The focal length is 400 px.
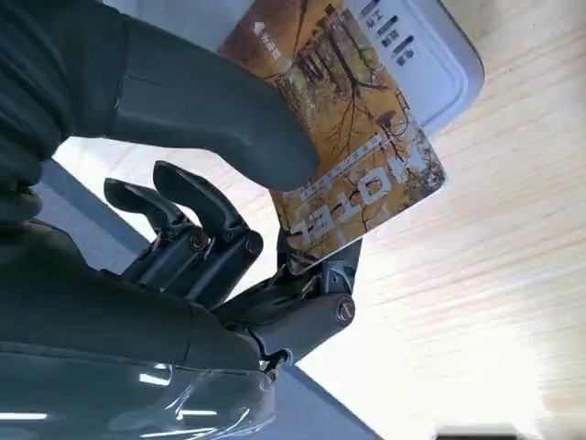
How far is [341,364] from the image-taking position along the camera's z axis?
1.050 feet

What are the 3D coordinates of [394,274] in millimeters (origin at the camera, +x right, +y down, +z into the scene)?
(62, 34, 240)

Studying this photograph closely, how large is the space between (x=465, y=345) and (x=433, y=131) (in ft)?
0.592

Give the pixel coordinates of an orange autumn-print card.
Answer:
[347,137]

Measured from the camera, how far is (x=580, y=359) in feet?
0.823

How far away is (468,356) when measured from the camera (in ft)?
0.905

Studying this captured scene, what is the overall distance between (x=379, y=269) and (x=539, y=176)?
10.1cm

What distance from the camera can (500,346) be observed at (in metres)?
0.261

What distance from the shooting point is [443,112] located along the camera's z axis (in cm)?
14.6

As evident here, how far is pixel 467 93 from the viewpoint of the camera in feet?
0.456

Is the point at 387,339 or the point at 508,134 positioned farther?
the point at 387,339

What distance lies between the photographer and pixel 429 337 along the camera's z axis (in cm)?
27.2

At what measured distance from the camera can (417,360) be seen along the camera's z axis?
0.962ft

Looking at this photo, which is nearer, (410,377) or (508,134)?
(508,134)

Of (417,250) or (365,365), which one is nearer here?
(417,250)

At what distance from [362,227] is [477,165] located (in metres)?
0.095

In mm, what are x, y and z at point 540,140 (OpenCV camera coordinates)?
(109, -35, 168)
